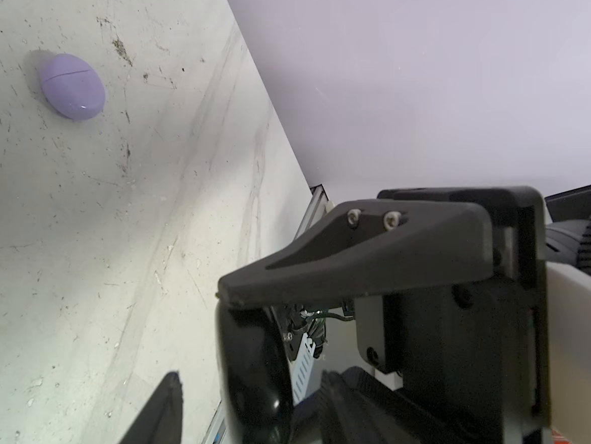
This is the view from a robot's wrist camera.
The image puts the shut lilac charging case at (72,85) at a depth of 24 centimetres.
Between the shut lilac charging case at (72,85) and point (51,270), the distance is 13 centimetres.
From the viewpoint of this photo, point (51,270) is 22 centimetres away.
In this image, point (219,44) is behind point (109,121) by roughly 23 centimetres.
